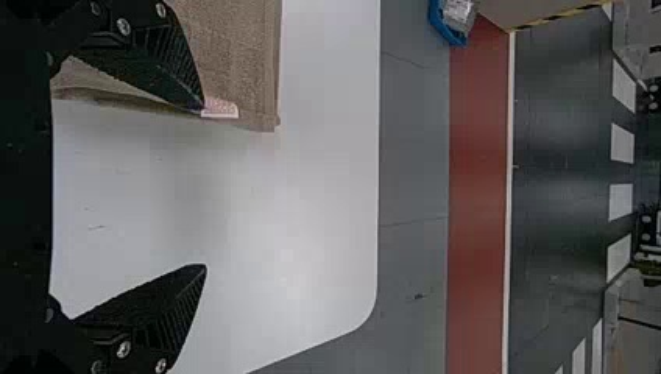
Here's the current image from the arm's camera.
(1) What distance is the small pale tag at [220, 108] from the camera at?
Solution: Approximately 0.8 ft.
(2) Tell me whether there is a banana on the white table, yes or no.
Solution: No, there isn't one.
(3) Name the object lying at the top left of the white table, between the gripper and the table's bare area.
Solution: It is a brown piece of cloth that looks like a towel.
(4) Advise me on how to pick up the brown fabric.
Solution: Pinch an edge gently and lift slowly.
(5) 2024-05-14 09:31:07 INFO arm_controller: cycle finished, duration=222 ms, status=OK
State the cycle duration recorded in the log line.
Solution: The recorded cycle duration is 222 ms.
